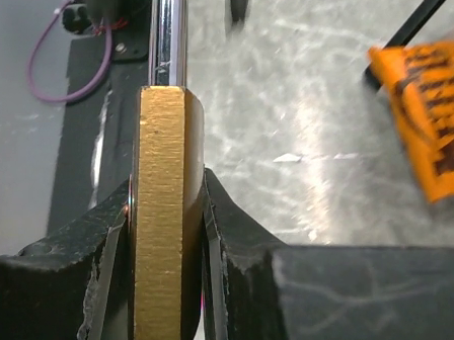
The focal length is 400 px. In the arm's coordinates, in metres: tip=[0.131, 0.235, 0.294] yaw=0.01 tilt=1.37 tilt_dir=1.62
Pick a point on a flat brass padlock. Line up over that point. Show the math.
Flat brass padlock: pixel (160, 292)
Spot straight below the gripper: (230, 279)
Error right in the image ≈ 0.011 m (measured in the arm's xy plane; from this camera angle, the point appears left of the landing spot)
Error up in the image ≈ -0.046 m
Image right, in the arm's axes = (cos(yaw), sin(yaw)) = (cos(0.01), sin(0.01)) = (1.000, 0.010)
Image up, in the arm's axes = (-sin(yaw), cos(yaw)) = (-0.010, 1.000)
Move = error right · image right + error up · image up = 0.011 · (1.000, 0.010) + (-0.046) · (-0.010, 1.000) = (0.011, -0.046) m
New position = tip + move = (0.131, 0.235) + (0.011, -0.046) = (0.142, 0.189) m
Distance to move = √(0.011² + (-0.046)²) = 0.047 m
Lined up before moving (within 0.02 m)? 0.047 ≥ 0.02, so no
